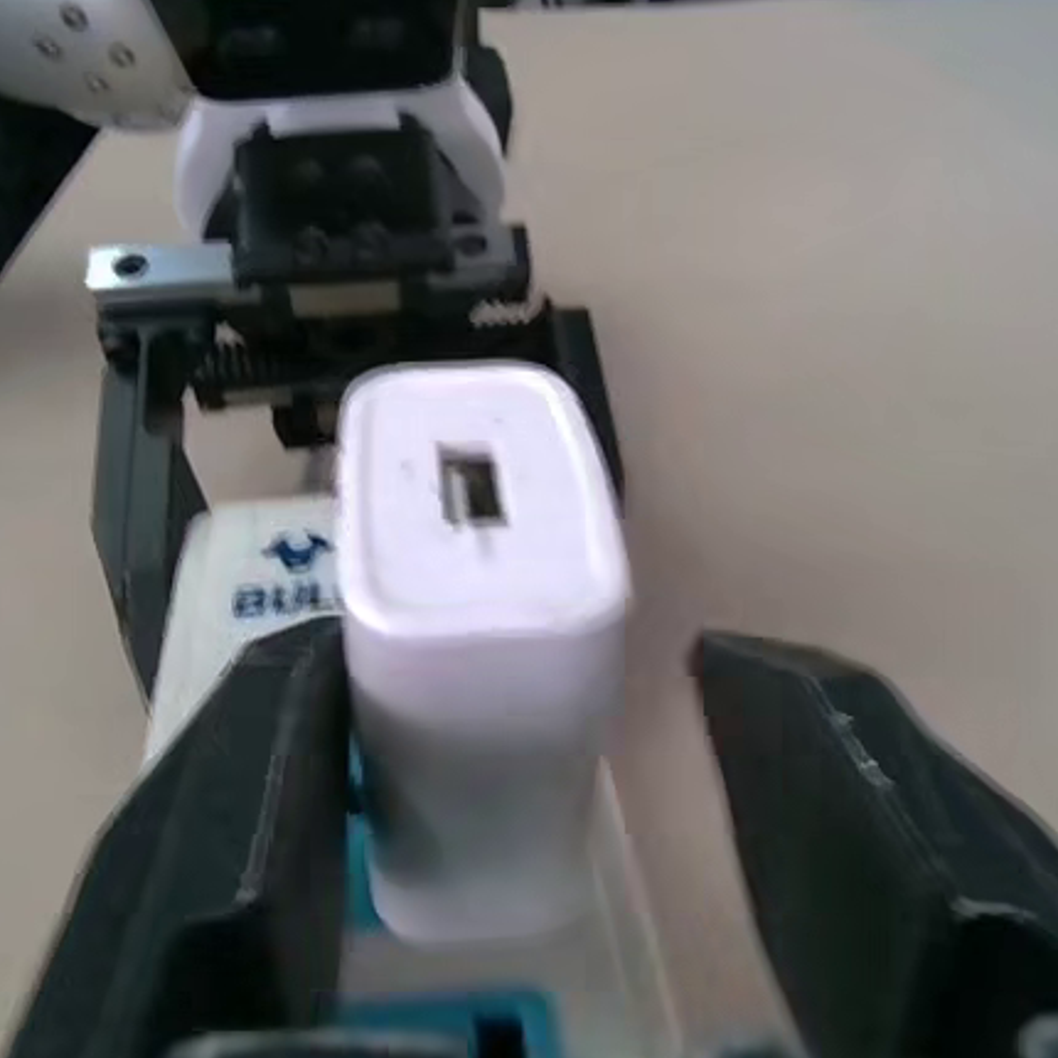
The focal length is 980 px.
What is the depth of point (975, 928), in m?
0.06
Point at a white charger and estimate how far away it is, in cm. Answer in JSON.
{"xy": [483, 636], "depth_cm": 7.7}
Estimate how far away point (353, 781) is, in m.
0.09
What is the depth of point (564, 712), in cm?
8.8
